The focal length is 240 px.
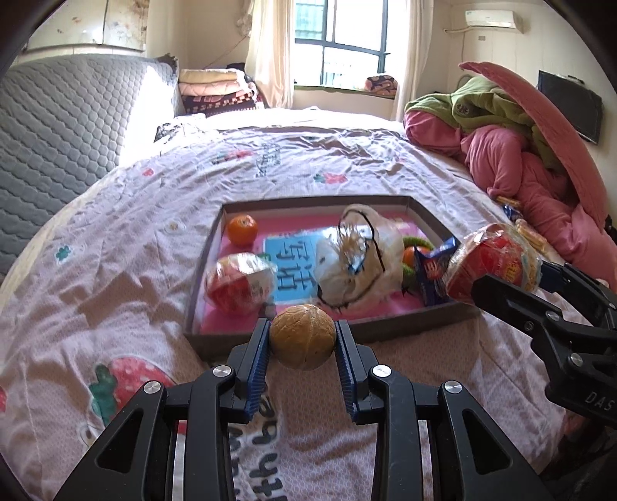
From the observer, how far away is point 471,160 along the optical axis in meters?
0.59

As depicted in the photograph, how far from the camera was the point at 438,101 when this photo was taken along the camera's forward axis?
76.7cm

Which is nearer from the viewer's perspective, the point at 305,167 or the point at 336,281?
the point at 336,281

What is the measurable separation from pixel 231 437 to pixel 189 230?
280mm

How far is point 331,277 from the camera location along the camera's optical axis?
0.22 metres

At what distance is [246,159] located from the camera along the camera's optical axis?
0.54 meters

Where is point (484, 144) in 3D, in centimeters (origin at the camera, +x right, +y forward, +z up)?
(56.5, 51.7, 37.6)

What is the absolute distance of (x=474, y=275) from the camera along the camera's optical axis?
105mm

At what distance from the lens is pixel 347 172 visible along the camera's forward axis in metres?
0.51

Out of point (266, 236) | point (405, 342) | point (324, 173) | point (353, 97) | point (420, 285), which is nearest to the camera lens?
point (405, 342)

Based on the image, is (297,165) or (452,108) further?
(452,108)

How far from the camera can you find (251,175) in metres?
0.47

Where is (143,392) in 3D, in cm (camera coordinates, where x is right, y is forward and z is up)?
(-5.4, 5.7, -4.3)

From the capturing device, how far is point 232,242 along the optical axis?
291mm

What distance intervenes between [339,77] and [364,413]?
12.590 ft

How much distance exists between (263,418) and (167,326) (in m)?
0.13

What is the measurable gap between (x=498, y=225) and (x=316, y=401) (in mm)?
172

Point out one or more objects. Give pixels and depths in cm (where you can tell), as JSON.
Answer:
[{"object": "pink patterned bedspread", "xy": [135, 231], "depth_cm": 29.8}, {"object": "round tan walnut", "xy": [302, 336], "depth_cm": 10.0}, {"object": "white plastic bag", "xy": [355, 258], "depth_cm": 22.4}, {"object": "shallow cardboard tray", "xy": [208, 270]}]
